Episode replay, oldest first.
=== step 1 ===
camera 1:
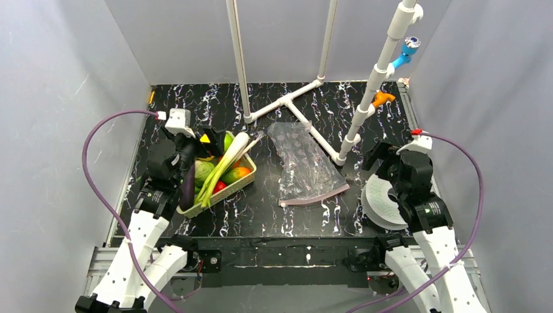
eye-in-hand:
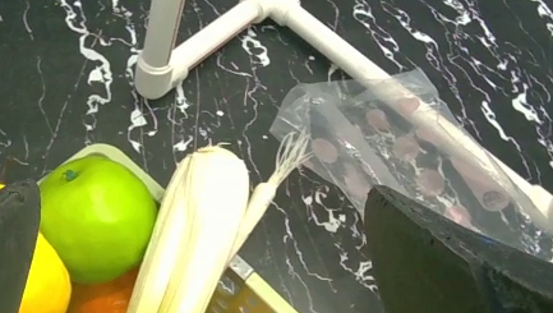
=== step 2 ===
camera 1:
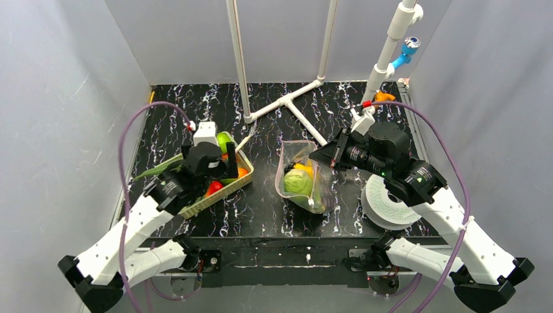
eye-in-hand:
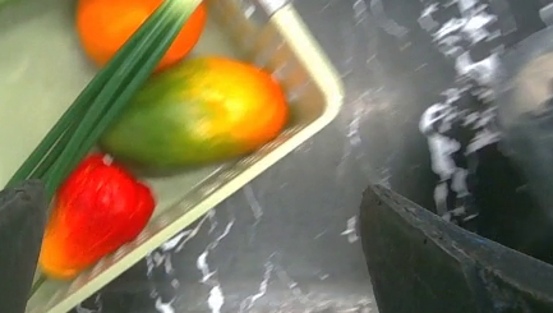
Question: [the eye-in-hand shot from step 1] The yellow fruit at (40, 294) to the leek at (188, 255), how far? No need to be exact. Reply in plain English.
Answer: The real-world distance between the yellow fruit at (40, 294) and the leek at (188, 255) is approximately 82 mm.

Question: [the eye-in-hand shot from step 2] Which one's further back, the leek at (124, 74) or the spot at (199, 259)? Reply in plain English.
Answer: Of the pair the leek at (124, 74) and the spot at (199, 259), the one farther out is the spot at (199, 259).

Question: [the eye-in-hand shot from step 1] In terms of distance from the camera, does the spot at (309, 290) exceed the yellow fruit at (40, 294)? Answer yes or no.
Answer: Yes.

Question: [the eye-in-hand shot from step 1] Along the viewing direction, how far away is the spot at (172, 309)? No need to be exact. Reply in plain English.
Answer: Seen from the camera, the spot at (172, 309) lies at a depth of 298 mm.

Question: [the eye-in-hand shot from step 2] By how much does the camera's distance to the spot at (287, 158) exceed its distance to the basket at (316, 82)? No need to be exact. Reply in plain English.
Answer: The distance from the camera to the spot at (287, 158) exceeds that to the basket at (316, 82) by 75 mm.

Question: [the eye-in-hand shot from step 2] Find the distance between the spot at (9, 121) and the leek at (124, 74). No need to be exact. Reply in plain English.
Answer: From the spot at (9, 121) to the leek at (124, 74) it is 108 mm.

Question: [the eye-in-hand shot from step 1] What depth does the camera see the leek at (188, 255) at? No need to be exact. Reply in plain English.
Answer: The camera depth at the leek at (188, 255) is 311 mm.

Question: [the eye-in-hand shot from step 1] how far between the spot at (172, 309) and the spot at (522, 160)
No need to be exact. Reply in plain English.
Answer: The distance from the spot at (172, 309) to the spot at (522, 160) is 456 mm.

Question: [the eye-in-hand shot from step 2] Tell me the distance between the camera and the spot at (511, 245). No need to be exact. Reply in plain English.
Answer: The camera's distance to the spot at (511, 245) comes out to 404 mm.

